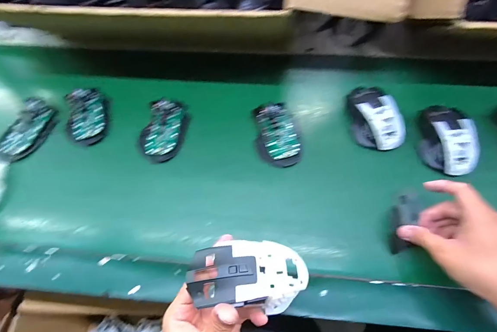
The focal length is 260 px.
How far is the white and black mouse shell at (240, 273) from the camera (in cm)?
25.0
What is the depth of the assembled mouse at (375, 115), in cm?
41.6
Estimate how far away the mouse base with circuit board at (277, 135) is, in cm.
41.7
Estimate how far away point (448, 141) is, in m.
0.377
